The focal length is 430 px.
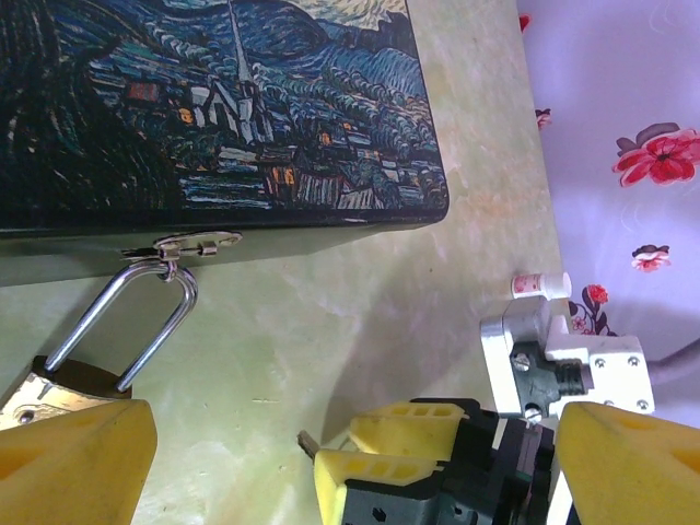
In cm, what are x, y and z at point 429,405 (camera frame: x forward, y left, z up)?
(23.0, -4.3, -7.7)

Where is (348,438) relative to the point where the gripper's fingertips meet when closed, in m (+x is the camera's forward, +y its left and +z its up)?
(0.142, 0.002, -0.068)

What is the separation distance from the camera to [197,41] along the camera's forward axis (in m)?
0.108

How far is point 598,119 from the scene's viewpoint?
0.631 metres

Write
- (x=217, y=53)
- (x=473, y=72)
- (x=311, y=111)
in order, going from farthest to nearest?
(x=473, y=72), (x=311, y=111), (x=217, y=53)

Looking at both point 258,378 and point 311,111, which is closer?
point 311,111

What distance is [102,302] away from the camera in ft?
0.386

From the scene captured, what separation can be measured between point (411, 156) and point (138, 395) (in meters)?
0.141

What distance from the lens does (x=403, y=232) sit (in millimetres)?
313

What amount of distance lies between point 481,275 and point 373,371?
0.181 metres

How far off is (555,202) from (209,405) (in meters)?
0.633

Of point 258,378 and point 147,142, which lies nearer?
point 147,142

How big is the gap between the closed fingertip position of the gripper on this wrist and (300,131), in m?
0.079

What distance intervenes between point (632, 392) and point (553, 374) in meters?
0.032

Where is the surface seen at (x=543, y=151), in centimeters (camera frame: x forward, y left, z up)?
(62.2, -28.1, 16.1)

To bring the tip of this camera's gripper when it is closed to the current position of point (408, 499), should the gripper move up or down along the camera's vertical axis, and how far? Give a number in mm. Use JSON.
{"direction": "down", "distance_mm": 57}

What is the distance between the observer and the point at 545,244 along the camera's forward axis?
1.812 ft

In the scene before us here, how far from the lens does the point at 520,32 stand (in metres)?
0.654

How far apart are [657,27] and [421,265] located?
22.04 inches

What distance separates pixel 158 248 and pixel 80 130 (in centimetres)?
3.1

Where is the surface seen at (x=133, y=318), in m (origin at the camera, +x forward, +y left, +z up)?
(0.165, 0.084, -0.022)

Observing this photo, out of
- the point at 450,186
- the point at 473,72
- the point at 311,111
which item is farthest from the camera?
the point at 473,72

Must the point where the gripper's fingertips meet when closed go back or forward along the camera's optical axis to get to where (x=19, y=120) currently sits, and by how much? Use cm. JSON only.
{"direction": "back", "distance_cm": 1.9}

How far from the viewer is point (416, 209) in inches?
6.70

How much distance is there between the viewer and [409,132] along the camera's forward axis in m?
0.177

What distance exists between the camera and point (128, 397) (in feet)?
0.447

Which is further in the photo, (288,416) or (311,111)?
(288,416)
